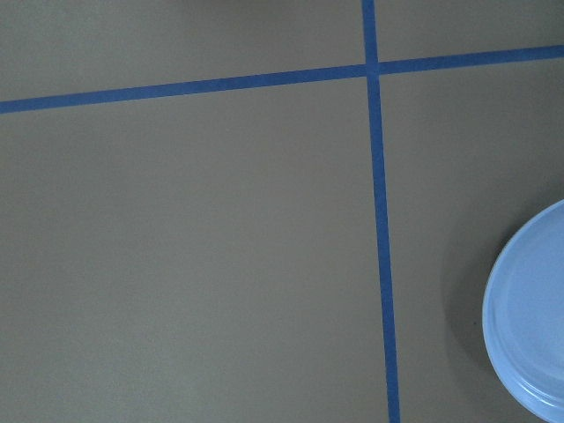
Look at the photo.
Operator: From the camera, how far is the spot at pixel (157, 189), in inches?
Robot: 14.0 in
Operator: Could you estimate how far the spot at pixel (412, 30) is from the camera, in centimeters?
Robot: 32.9 cm
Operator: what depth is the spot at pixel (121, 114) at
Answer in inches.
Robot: 13.8 in
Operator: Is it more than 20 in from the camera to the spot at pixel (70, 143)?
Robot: No
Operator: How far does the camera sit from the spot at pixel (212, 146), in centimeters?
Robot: 34.8 cm
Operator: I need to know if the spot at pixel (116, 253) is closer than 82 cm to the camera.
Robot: Yes
